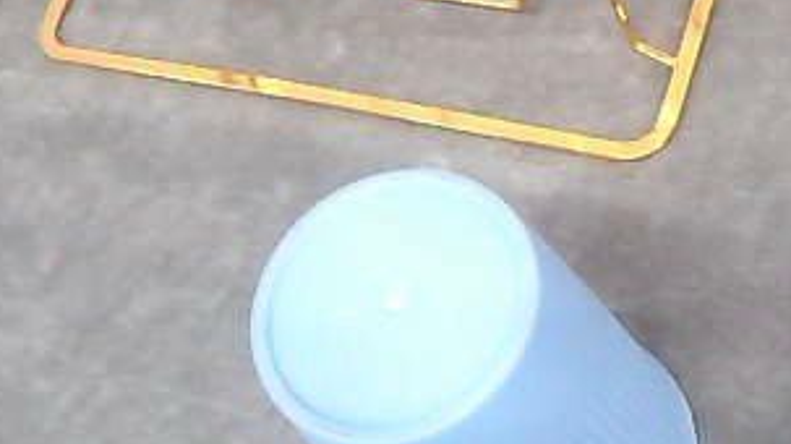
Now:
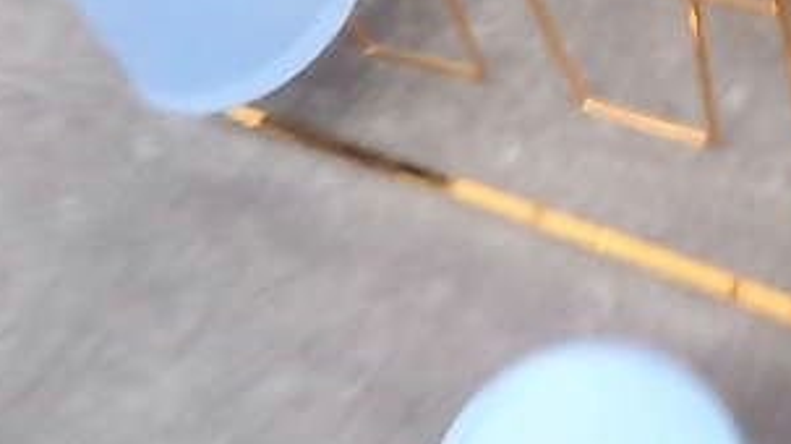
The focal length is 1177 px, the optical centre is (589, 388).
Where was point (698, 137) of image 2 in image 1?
[510, 4]
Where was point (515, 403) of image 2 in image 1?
[324, 235]
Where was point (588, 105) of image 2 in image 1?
out of view
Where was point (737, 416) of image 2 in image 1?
[581, 257]
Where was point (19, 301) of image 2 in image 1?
out of view
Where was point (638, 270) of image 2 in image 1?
[472, 139]
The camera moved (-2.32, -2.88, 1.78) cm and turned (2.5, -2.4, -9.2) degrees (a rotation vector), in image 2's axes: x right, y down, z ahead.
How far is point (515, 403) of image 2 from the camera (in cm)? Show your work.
In image 1: (324, 235)
Lens distortion: small
With the camera's turn undone = (324, 235) rotated by (-2.5, 2.4, 9.2) degrees = (400, 252)
Parallax in y = 252 - 403 = -151 px
Pixels from centre = 252 - 388 = -136 px
Depth = (focal length · move down - pixels from centre · move ahead) / parallax = (1177 · (-2.88) - (-136) · 1.78) / (-151) = (-3389.76 - (-242.08)) / (-151) = -3147.68 / (-151) = 20.8 cm
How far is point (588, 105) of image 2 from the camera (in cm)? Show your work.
In image 1: out of view, so can't triangulate
Depth by eye ≈ 37.0 cm
